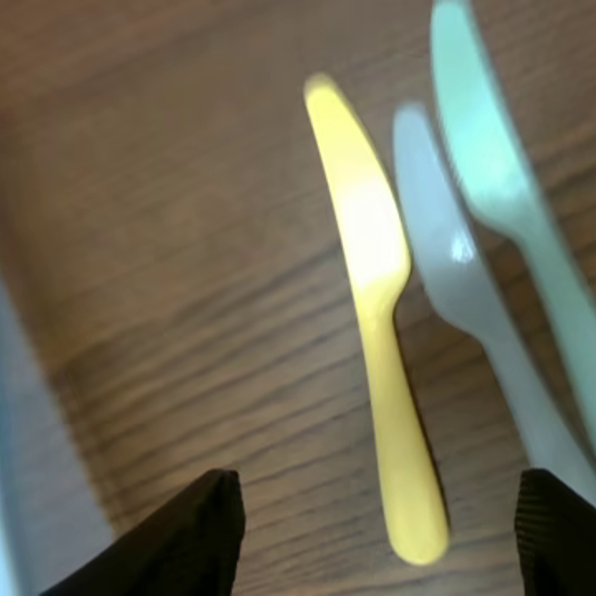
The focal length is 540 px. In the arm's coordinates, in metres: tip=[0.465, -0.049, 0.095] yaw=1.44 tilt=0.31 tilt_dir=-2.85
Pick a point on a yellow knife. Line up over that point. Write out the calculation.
Yellow knife: at (373, 298)
Where the gripper would land: (408, 352)
Offset right in the picture ≈ -0.012 m
Offset up in the picture ≈ 0.020 m
Picture right, in the arm's axes = (cos(yaw), sin(yaw)) = (cos(1.44), sin(1.44)) = (0.130, 0.991)
Picture up, in the arm's axes = (-sin(yaw), cos(yaw)) = (-0.991, 0.130)
Move = offset right × picture right + offset up × picture up = -0.012 × (0.130, 0.991) + 0.020 × (-0.991, 0.130) = (-0.021, -0.009) m
Target = tip + move = (0.465, -0.049) + (-0.021, -0.009) = (0.444, -0.058) m
Length of the move = √((-0.021)² + (-0.009)²) = 0.023 m
Lined up to begin with (within 0.02 m)? 0.023 ≥ 0.02, so no
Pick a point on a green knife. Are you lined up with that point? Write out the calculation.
Green knife: at (542, 283)
Where the gripper would land: (408, 352)
Offset right in the picture ≈ 0.045 m
Offset up in the picture ≈ 0.026 m
Picture right, in the arm's axes = (cos(yaw), sin(yaw)) = (cos(1.44), sin(1.44)) = (0.130, 0.991)
Picture up, in the arm's axes = (-sin(yaw), cos(yaw)) = (-0.991, 0.130)
Move = offset right × picture right + offset up × picture up = 0.045 × (0.130, 0.991) + 0.026 × (-0.991, 0.130) = (-0.020, 0.048) m
Target = tip + move = (0.465, -0.049) + (-0.020, 0.048) = (0.445, -0.001) m
Length of the move = √((-0.020)² + 0.048²) = 0.052 m
Lined up (within 0.02 m)? 0.052 ≥ 0.02, so no
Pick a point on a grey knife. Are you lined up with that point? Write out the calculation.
Grey knife: at (482, 331)
Where the gripper would land: (408, 352)
Offset right in the picture ≈ 0.026 m
Offset up in the picture ≈ 0.008 m
Picture right, in the arm's axes = (cos(yaw), sin(yaw)) = (cos(1.44), sin(1.44)) = (0.130, 0.991)
Picture up, in the arm's axes = (-sin(yaw), cos(yaw)) = (-0.991, 0.130)
Move = offset right × picture right + offset up × picture up = 0.026 × (0.130, 0.991) + 0.008 × (-0.991, 0.130) = (-0.005, 0.027) m
Target = tip + move = (0.465, -0.049) + (-0.005, 0.027) = (0.460, -0.022) m
Length of the move = √((-0.005)² + 0.027²) = 0.027 m
Lined up (within 0.02 m)? 0.027 ≥ 0.02, so no
